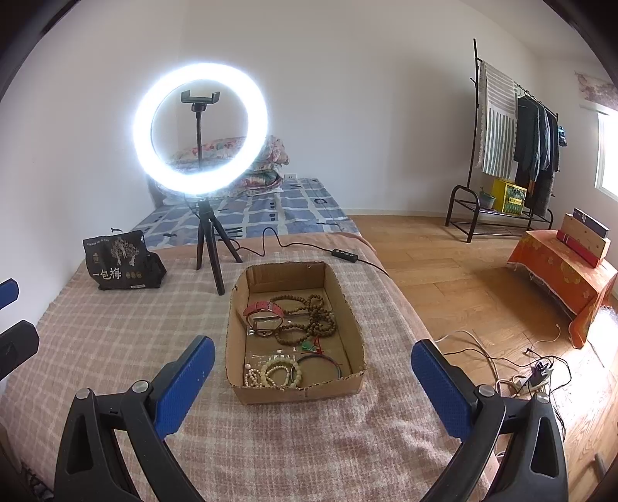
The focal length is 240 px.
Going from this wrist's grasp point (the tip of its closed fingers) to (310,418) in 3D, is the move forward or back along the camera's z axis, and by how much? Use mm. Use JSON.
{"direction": "forward", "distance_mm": 129}

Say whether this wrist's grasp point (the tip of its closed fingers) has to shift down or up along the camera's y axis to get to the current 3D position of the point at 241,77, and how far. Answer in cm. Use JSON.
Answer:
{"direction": "up", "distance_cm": 36.7}

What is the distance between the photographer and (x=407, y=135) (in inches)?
61.10

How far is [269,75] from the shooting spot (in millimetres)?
1221

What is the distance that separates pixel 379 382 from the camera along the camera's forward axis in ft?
1.004

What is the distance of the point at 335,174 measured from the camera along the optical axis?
5.554 ft

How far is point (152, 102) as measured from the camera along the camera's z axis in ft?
0.886

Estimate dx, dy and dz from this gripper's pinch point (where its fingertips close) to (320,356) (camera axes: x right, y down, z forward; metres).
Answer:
(0.013, 0.094, 0.207)

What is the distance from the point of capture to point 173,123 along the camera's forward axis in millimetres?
1210

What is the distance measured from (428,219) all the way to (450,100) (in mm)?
1126

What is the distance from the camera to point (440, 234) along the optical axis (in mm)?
1610

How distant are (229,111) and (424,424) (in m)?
1.814

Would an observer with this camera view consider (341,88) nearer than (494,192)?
Yes

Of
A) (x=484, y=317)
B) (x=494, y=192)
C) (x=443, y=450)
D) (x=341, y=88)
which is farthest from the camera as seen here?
(x=494, y=192)

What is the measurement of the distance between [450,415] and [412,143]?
6.589ft

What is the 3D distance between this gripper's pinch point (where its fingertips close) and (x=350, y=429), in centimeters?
20.4

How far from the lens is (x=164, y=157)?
1.179m

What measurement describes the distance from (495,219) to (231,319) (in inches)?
100.97

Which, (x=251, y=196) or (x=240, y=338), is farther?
(x=251, y=196)

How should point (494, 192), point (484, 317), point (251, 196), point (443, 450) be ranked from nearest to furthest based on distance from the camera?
point (443, 450), point (484, 317), point (251, 196), point (494, 192)

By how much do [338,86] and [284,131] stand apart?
1.710ft

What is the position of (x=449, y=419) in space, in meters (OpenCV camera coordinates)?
(0.050, 0.054, 0.062)

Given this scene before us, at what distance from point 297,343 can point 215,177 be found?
1.115 ft

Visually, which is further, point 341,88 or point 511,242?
point 511,242

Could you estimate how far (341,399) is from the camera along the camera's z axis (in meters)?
0.281

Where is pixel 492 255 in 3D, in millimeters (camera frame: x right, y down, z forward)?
(1311, -98, 1346)

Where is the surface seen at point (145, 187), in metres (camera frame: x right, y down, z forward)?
(-0.899, -0.442, 1.011)
